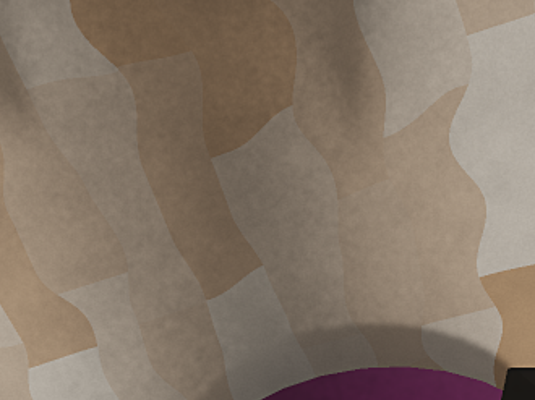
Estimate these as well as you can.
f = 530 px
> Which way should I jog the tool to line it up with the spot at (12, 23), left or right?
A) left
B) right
A
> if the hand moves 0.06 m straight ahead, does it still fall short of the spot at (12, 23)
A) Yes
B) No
A
